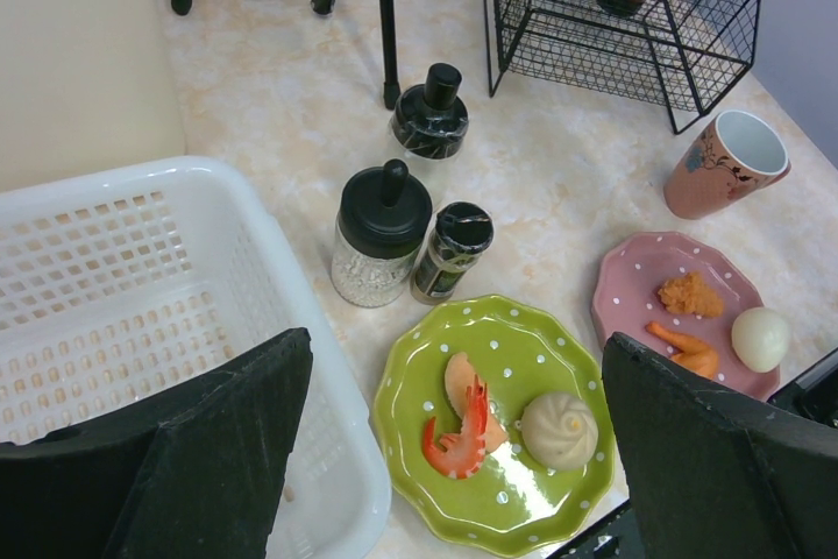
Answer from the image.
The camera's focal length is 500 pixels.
how far forward along the gripper's axis is the mug relative to the finger tips
Give it in mm. Leave out the unit. 310
Find: distance between gripper tips and the white basket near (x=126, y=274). Give it in mm. Leave out the unit. 300
For alignment with the green plate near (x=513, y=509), would you move the gripper left or right? right
Relative to the hand, does the mug fall on the left or right? right
How far forward until the jaws are level with the green plate? Give it in mm. Leave out the unit. 27
